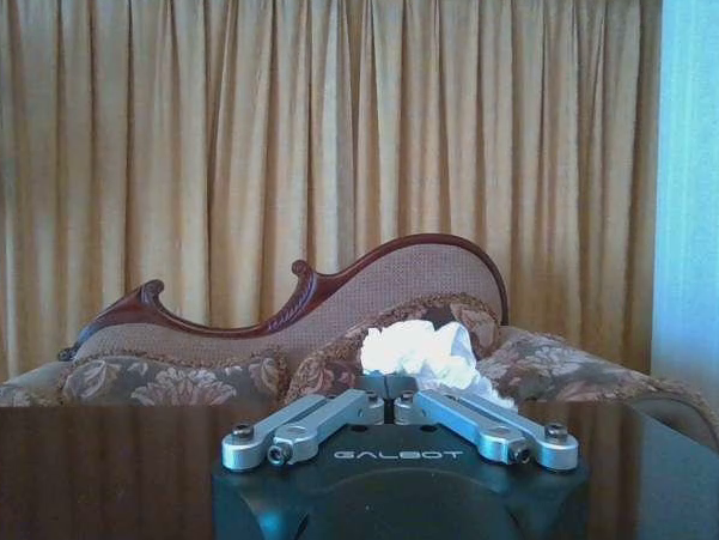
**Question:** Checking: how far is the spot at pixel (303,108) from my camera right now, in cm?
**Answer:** Close to 231 centimeters.

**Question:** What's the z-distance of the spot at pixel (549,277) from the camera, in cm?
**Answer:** It's about 247 centimeters away.

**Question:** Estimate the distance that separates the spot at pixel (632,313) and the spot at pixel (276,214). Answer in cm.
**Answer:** Just about 194 centimeters.

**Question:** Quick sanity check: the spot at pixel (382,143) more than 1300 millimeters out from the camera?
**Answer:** Yes.

